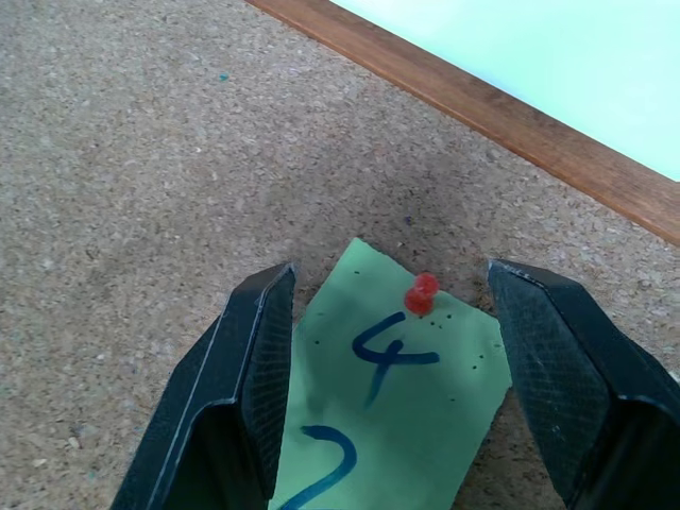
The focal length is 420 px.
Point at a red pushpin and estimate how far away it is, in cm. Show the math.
Pixel: (420, 293)
Edges: (413, 312), (432, 275)
Size in pixels = √((432 − 413)² + (312 − 275)²) = 42 px
True size ≈ 1.1 cm
Depth = focal length × true size ÷ size in pixels = 420 × 1.1 ÷ 42 = 11.0 cm
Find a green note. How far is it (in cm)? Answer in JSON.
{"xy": [398, 426], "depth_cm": 9.7}
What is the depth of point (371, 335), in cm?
10.7
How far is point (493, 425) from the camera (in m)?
0.098
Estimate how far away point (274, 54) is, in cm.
15.5
